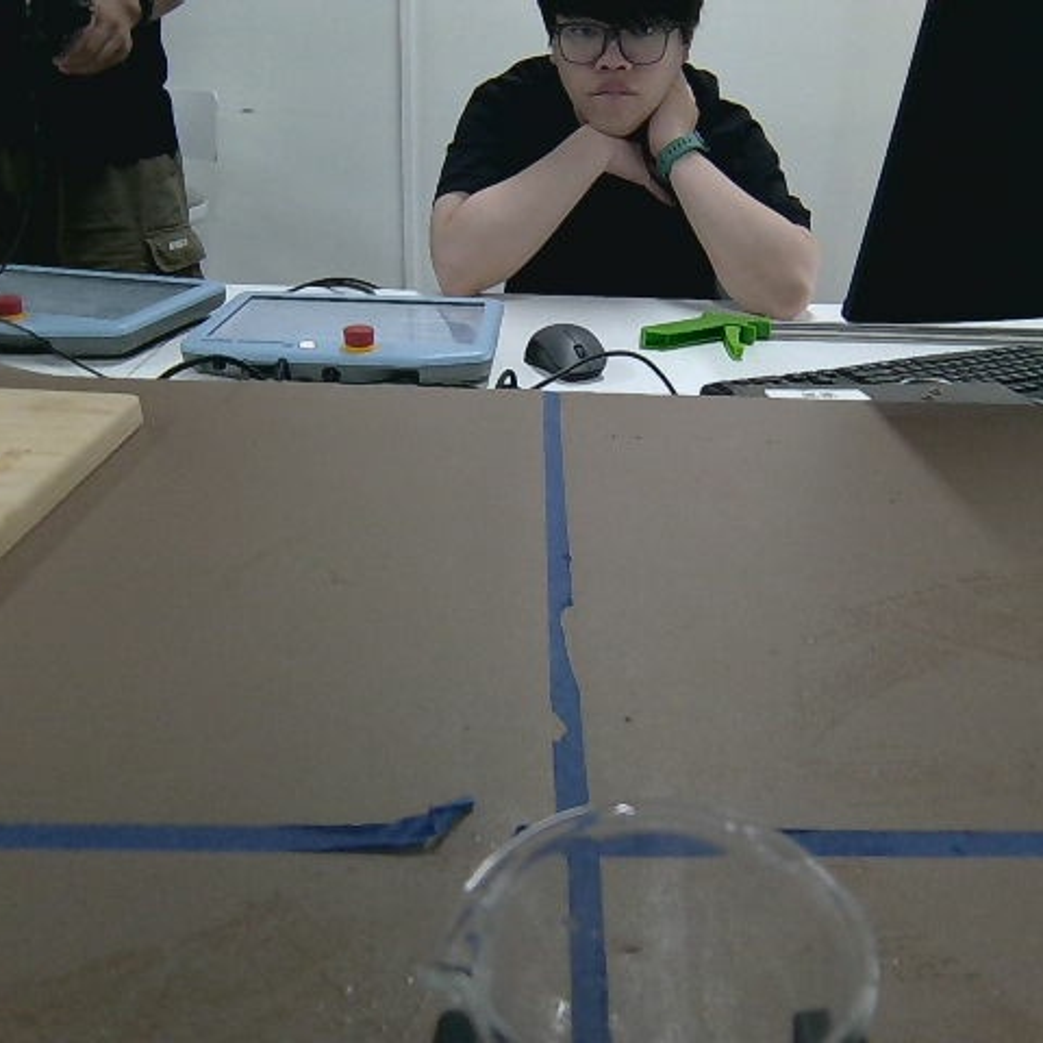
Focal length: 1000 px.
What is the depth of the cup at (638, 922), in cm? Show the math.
True size ≈ 10.9 cm
Edge pixels: (455, 922), (865, 922)
Size in pixels = 865 - 455 = 410 px
Depth = focal length * true size / size in pixels = 1000 * 10.9 / 410 = 26.6 cm
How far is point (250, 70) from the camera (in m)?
2.293
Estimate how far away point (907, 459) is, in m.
0.571
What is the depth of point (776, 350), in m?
1.115
